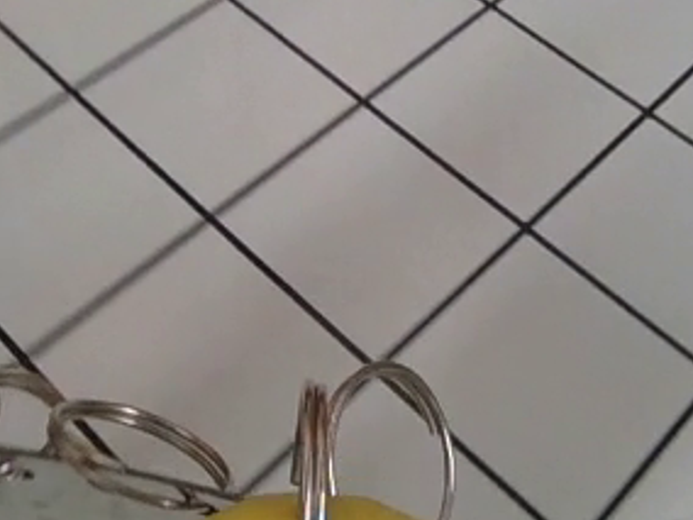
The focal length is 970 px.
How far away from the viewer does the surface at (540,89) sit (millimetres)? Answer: 483mm
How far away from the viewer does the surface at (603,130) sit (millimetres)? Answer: 473mm
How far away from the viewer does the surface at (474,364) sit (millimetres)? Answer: 401mm
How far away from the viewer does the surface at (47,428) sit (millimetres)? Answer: 353mm
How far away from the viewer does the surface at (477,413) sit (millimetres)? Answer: 390mm
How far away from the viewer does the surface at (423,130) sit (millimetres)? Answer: 463mm
